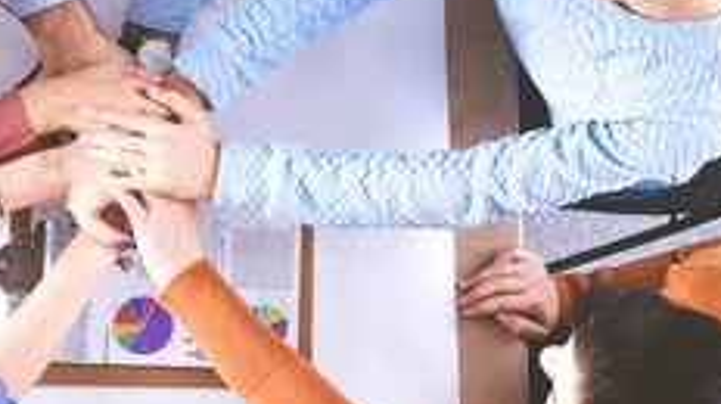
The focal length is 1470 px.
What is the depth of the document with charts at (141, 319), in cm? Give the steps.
Endpoints: (40, 268), (313, 273)
Actual size ≈ 32.4 cm
Size in the image = √((313 - 40)² + (273 - 268)²) = 273 px
Depth = focal length · actual size / size in the image = 1470 · 32.4 / 273 = 174.5 cm
